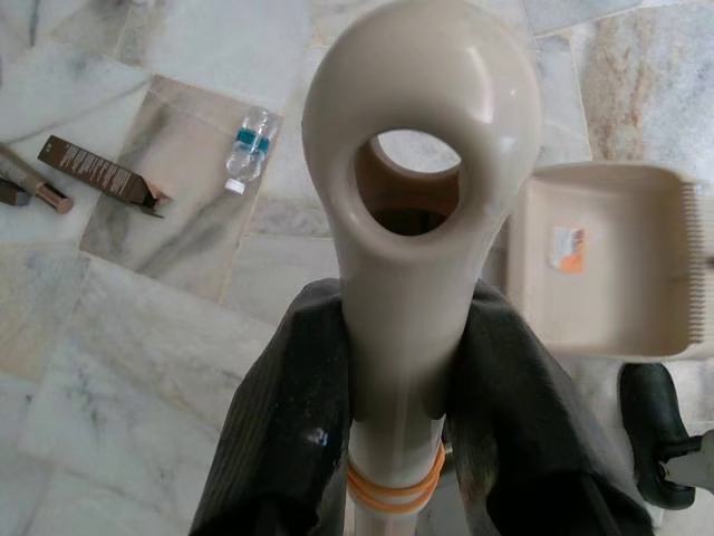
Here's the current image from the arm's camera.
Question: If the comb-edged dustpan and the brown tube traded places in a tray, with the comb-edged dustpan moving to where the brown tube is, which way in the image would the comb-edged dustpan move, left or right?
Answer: left

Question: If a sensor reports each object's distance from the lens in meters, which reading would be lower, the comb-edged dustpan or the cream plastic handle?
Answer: the cream plastic handle

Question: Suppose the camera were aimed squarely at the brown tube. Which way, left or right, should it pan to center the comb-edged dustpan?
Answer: right

